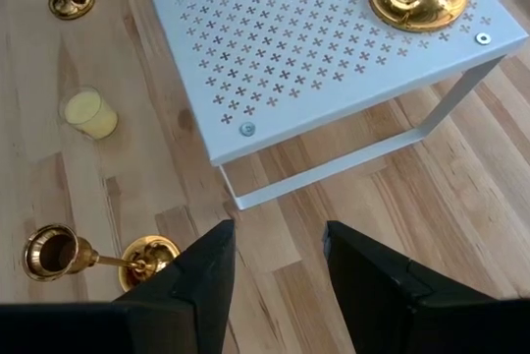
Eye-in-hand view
- Which is it for the candle holder at column 60, row 254 to reach the yellow candle at column 90, row 116: farther from the camera, or closer to it?
= farther
- down or up in the image to bring the gripper closer to the candle holder at column 60, row 254?
= down
- Does the yellow candle at column 90, row 116 sit left of your fingertips? Reply YES or NO.
= YES
- Is the candle holder at column 60, row 254 located up or down from the yellow candle at column 90, row 116, as seen in the picture?
= down
